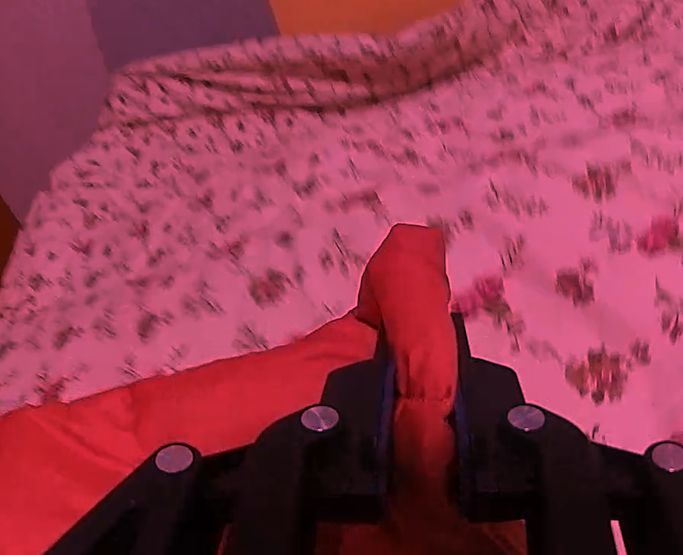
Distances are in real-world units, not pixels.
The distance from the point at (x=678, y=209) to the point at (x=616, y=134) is 8 cm.
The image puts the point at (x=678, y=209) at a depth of 21 cm.
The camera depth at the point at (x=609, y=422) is 16 cm.
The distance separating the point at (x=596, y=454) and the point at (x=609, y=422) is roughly 12 cm.
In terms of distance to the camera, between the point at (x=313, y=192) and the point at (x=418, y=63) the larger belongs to the point at (x=418, y=63).
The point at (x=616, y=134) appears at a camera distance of 26 cm.
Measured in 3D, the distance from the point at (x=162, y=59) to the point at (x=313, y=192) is 60 cm.
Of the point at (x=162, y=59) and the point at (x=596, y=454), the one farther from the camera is the point at (x=162, y=59).
